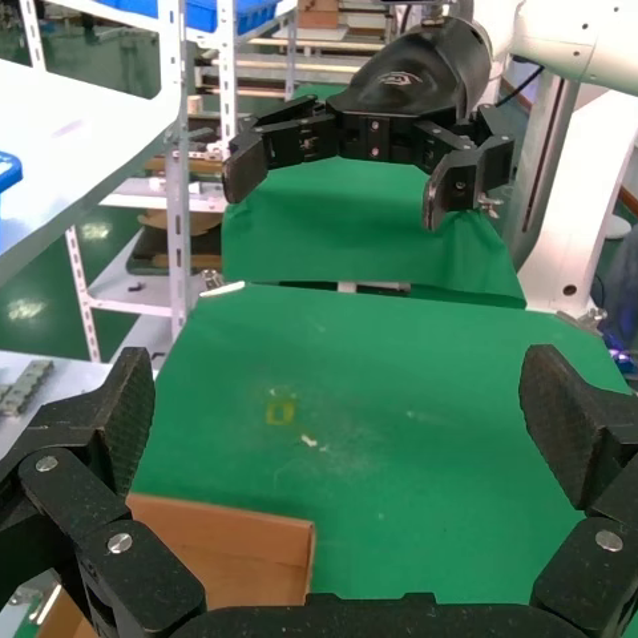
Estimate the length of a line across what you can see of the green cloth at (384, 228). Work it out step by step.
Physical span ≈ 63.6 cm
Endpoints: (226, 213), (500, 240)
Apparent span = √((500 − 226)² + (240 − 213)²) = 275 px
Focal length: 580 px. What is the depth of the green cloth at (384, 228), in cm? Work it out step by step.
Depth = focal length × physical span / apparent span = 580 × 63.6 / 275 = 134.1 cm
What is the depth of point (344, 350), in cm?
77.5
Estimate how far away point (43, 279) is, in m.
2.506
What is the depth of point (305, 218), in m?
1.342
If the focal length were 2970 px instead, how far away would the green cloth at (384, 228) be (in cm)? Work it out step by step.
Depth = focal length × physical span / apparent span = 2970 × 63.6 / 275 = 686.9 cm
